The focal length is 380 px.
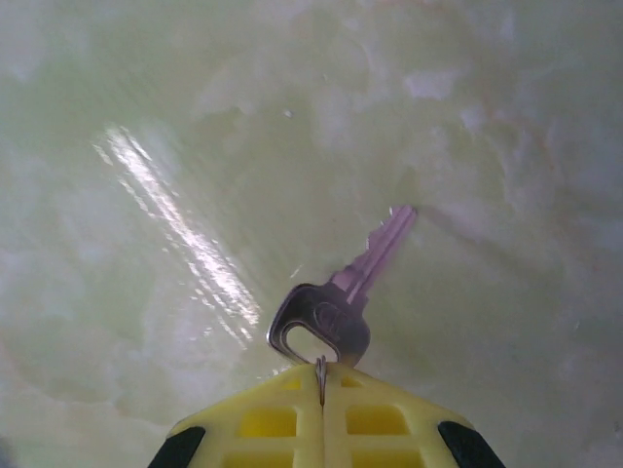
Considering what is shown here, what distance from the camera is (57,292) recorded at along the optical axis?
0.119 m

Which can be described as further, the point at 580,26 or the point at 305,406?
the point at 580,26

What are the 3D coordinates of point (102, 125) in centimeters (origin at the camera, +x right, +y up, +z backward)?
(-6.2, 3.2, -11.0)

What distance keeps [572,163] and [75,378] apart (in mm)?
164

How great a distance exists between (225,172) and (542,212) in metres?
0.091

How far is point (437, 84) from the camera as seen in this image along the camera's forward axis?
0.102m

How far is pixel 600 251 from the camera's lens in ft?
0.347

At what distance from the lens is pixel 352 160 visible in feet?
0.350

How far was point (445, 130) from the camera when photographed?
0.341 ft

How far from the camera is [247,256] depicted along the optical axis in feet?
0.370

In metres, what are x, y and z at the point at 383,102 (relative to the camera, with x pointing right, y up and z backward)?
(0.019, 0.036, -0.104)

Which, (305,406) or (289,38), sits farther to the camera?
(289,38)

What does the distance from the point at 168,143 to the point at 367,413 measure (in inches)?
3.48

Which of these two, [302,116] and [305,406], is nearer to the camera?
[305,406]

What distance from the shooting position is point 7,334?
122 mm

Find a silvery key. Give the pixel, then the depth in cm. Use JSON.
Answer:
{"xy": [352, 292], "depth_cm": 11.2}

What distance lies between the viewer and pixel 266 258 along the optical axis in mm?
113
